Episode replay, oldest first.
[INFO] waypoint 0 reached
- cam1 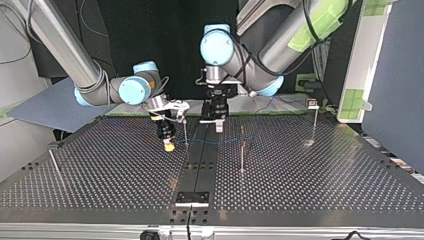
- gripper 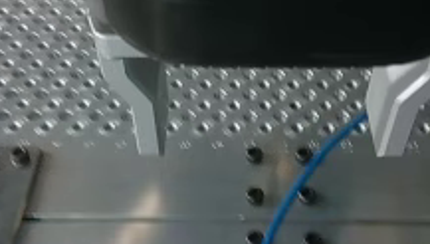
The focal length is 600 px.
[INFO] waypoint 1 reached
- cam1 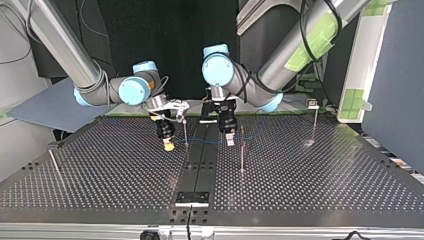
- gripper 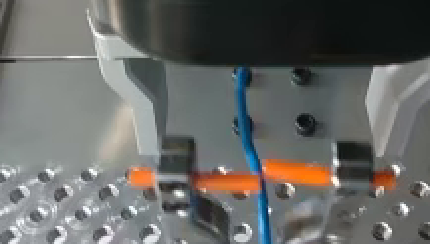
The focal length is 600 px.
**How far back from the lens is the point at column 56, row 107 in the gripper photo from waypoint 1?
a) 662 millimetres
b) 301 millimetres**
b)

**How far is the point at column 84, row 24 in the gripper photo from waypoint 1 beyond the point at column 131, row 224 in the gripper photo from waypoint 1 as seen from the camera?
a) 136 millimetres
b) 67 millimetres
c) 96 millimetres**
b)

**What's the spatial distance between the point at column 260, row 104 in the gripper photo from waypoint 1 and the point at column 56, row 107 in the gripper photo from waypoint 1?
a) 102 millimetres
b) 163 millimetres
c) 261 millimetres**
a)

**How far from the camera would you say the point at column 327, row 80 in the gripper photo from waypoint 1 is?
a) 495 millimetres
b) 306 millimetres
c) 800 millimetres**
b)

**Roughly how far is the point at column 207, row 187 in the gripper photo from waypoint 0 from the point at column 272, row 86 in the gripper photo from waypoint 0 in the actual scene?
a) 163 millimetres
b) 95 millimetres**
b)

